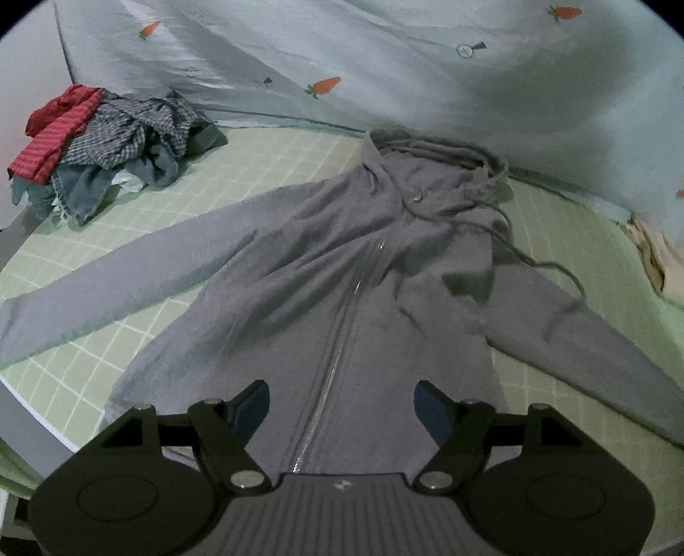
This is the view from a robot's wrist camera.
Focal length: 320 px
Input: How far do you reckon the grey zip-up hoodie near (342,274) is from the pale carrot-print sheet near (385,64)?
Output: 16 in
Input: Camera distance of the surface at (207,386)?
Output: 10 in
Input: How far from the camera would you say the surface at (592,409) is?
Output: 10 in
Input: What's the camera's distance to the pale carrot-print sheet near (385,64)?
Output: 17 in
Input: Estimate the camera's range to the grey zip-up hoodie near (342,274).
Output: 13 in
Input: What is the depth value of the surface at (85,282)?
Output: 12 in
